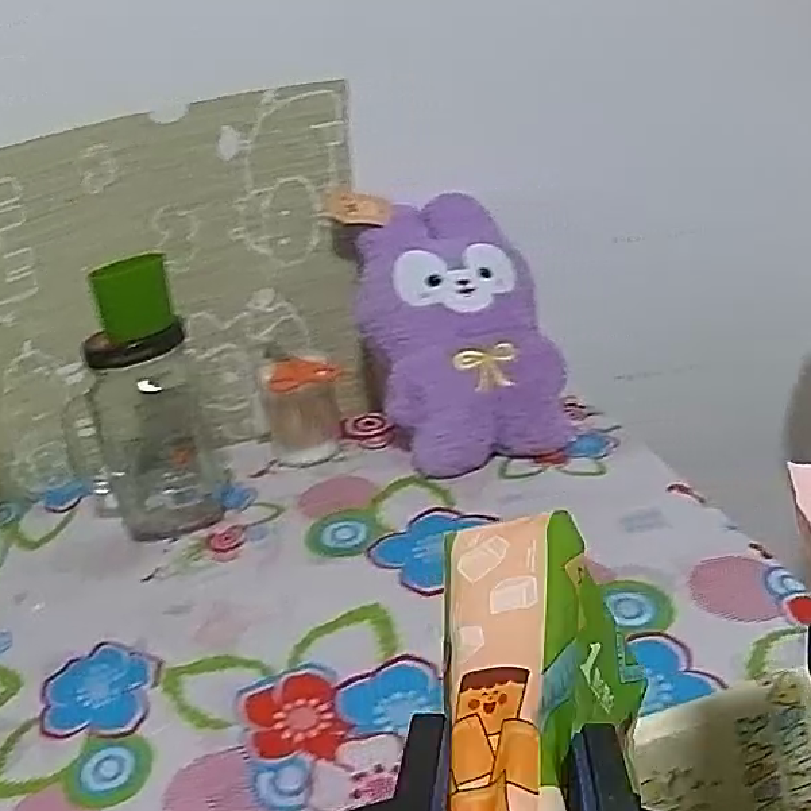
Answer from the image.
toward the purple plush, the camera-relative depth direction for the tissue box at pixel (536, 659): farther
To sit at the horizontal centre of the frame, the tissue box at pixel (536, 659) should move left.
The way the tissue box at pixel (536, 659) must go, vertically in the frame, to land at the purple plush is up.
